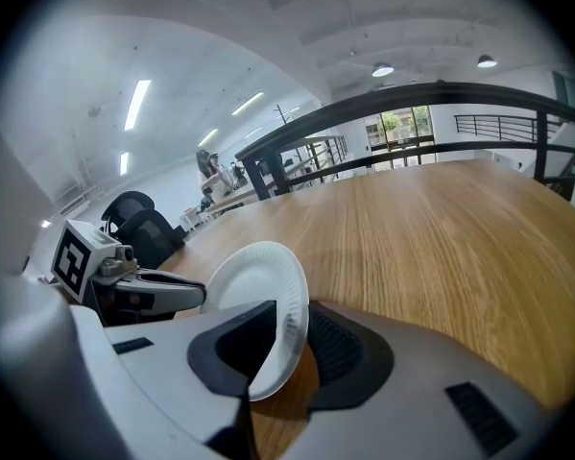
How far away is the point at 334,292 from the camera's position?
0.468 feet

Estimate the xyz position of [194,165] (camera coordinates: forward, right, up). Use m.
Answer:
(5.449, -4.057, 2.792)

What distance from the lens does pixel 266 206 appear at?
1.797ft

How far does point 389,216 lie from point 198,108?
18.733 feet

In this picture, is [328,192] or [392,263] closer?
[392,263]

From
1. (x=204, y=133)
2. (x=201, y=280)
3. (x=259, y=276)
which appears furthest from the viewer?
(x=204, y=133)

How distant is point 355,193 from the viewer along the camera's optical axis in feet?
1.10

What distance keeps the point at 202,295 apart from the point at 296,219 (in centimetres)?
24.6

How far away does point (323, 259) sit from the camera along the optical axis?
7.58 inches

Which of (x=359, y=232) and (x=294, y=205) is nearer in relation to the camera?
(x=359, y=232)

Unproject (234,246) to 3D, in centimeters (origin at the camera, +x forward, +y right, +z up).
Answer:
(34.9, -13.1, -4.0)

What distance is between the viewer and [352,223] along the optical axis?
23.5 cm

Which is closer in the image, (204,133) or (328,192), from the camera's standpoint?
(328,192)

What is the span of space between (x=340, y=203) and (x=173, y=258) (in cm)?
64.0

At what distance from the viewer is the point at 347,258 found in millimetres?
175

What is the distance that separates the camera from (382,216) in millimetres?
216

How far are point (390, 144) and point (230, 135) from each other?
7002mm

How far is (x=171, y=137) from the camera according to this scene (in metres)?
3.72

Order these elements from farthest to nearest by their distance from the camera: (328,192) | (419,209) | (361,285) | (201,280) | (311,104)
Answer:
(311,104)
(328,192)
(201,280)
(419,209)
(361,285)

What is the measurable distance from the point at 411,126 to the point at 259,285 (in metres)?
8.21

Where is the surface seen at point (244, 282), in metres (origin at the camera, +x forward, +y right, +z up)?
(0.164, -0.052, -0.063)

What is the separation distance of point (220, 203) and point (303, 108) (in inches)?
194.09

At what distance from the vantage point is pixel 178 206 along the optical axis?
513.4 centimetres
